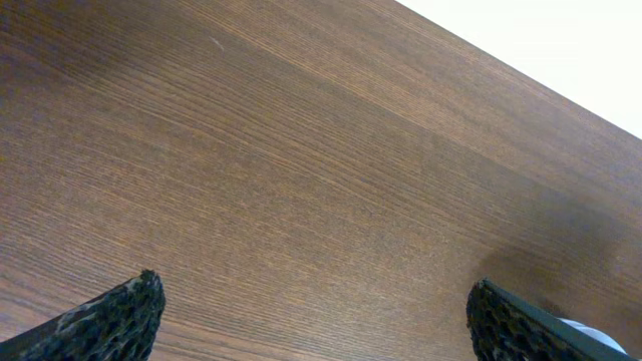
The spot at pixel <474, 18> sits 386mm from the camera.
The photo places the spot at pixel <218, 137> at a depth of 280mm.
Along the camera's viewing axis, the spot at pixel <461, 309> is 312mm out.
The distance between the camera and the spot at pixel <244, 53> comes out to 308mm.
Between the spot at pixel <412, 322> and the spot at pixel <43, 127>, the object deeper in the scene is the spot at pixel <412, 322>.
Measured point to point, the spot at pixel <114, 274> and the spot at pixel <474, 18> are 449mm apart.
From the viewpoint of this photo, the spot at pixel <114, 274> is 232mm away.
